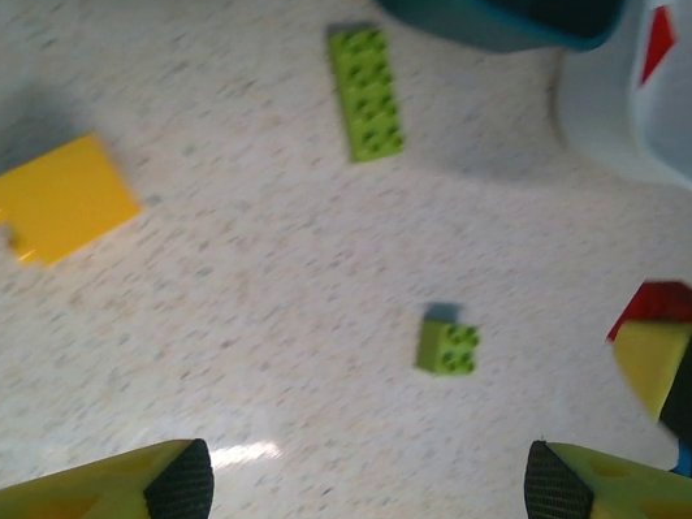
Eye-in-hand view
In the pointing direction, the distance still to close between the jaws and the small green brick at <448, 346> is 18.5 cm.
In the pointing direction, the distance still to close between the jaws and the yellow brick at <60, 198> is 9.3 cm.
In the pointing direction, the distance still to close between the jaws and the long green brick at <366, 74> is 20.7 cm.
The end effector points straight at the long green brick at <366, 74> after shifting 0.3 cm left and 5.0 cm up.
In the left-right direction, the yellow brick at <60, 198> is displaced from the claw by 10.3 cm left.
